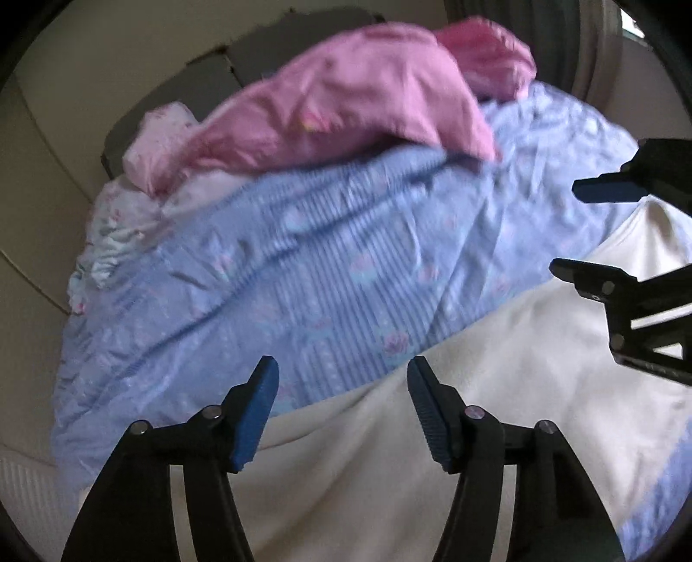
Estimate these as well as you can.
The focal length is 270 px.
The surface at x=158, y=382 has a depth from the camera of 24.4 centimeters.
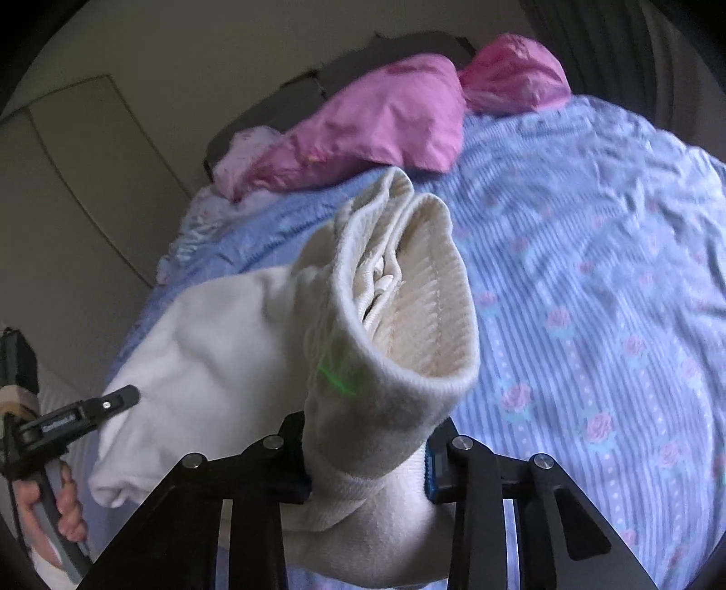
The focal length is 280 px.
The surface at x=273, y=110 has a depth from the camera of 131.0 centimeters.
